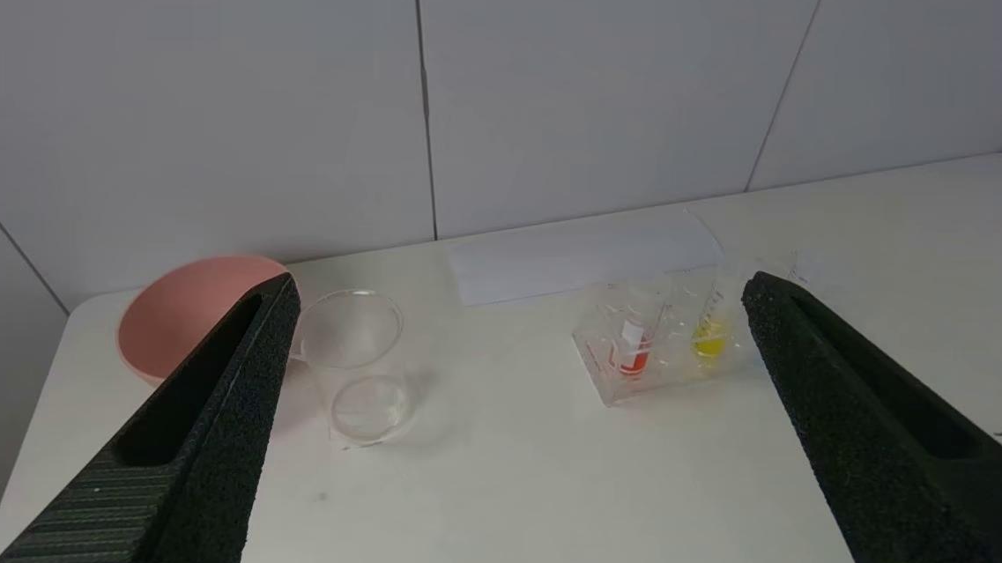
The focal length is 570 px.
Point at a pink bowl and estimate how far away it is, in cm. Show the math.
Pixel: (178, 308)
Edges: (125, 360), (241, 255)
Span in pixels = sqrt((241 - 125)^2 + (360 - 255)^2) = 156 px
True span: about 13.3 cm
Distance from the camera = focal length * true span / span in pixels = 570 * 13.3 / 156 = 48.6 cm
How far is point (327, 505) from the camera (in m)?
0.438
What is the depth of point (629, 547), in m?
0.412
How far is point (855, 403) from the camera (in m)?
0.085
